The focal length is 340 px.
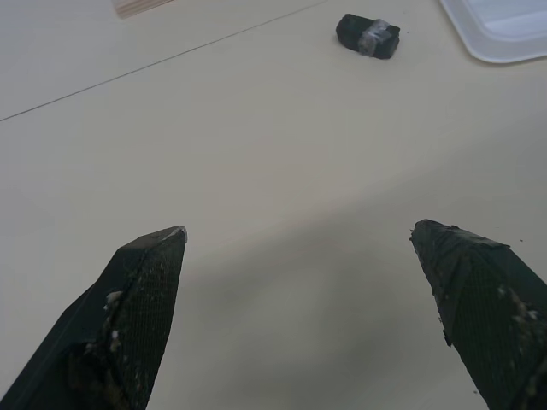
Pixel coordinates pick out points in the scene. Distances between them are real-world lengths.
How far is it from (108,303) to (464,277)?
0.07 m

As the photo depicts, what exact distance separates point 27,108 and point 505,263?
30.4 cm

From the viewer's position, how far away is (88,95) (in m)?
0.24

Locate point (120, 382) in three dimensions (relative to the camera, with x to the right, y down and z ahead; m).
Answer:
(-0.028, 0.032, 0.061)

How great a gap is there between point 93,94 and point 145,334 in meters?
0.23

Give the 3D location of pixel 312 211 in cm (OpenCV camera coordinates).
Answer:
(1.9, 0.2, 16.3)

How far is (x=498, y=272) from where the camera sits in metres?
0.07

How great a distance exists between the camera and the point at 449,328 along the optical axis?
0.08m

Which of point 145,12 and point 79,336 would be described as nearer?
point 79,336

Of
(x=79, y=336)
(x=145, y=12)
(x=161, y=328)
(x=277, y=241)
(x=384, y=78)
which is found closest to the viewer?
(x=79, y=336)

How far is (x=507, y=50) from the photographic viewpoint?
19.7 cm

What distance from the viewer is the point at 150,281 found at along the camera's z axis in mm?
74

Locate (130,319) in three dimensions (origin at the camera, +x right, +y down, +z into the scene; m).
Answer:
(-0.027, 0.022, 0.064)

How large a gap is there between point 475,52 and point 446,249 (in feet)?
0.57

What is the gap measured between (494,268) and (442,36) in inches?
7.74

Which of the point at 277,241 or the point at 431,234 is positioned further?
the point at 277,241

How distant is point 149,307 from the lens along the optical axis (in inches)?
2.86

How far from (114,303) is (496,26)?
0.25 meters

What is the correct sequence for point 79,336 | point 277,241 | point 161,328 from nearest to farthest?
point 79,336 → point 161,328 → point 277,241

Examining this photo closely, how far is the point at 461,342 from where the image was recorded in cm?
7.8

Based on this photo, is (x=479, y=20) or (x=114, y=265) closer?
(x=114, y=265)

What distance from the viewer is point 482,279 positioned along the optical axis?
0.07 metres

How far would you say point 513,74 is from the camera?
0.629ft
